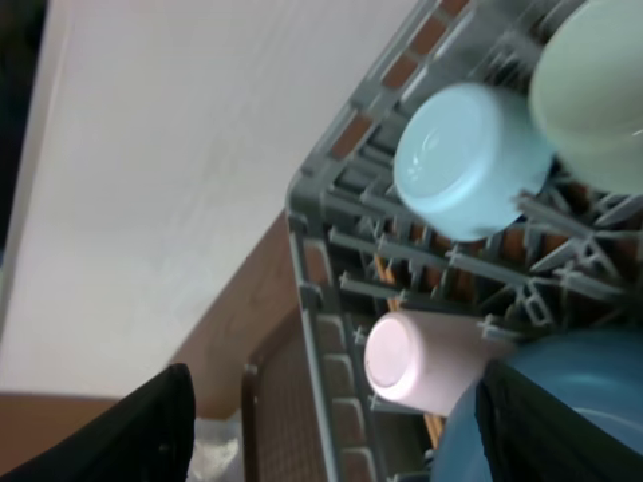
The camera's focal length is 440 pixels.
Operator: How far do the fingertips need to slide left or right to match up with the pale pink cup?
Robot: 6.0 centimetres right
